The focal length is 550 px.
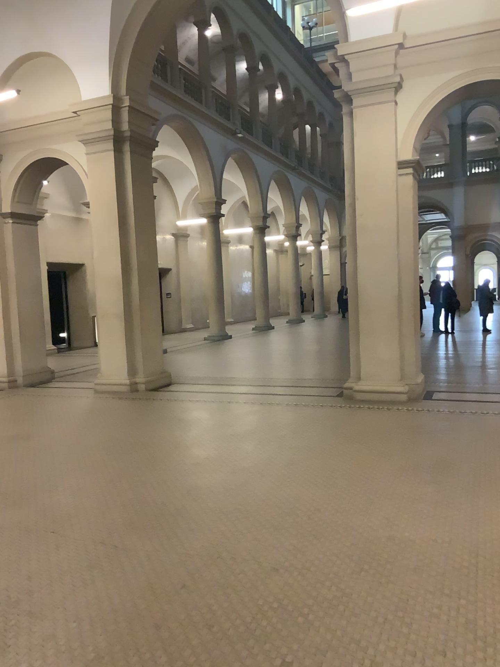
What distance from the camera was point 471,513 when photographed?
3689 mm

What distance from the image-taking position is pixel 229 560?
319 cm

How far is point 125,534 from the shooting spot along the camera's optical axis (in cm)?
360

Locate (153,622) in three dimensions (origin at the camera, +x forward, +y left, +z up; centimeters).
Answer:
(262, 45, -141)

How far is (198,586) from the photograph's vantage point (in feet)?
9.60

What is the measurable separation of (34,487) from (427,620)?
324 centimetres

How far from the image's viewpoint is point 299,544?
3352 mm

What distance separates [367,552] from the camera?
323 centimetres

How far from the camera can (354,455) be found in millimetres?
4984

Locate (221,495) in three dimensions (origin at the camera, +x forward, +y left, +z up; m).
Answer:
(4.20, 0.21, -1.28)

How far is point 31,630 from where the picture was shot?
2.60 metres

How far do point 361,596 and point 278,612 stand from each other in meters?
0.44

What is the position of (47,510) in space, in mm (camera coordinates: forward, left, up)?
(4043, 1477, -1348)

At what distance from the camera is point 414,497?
4004 mm
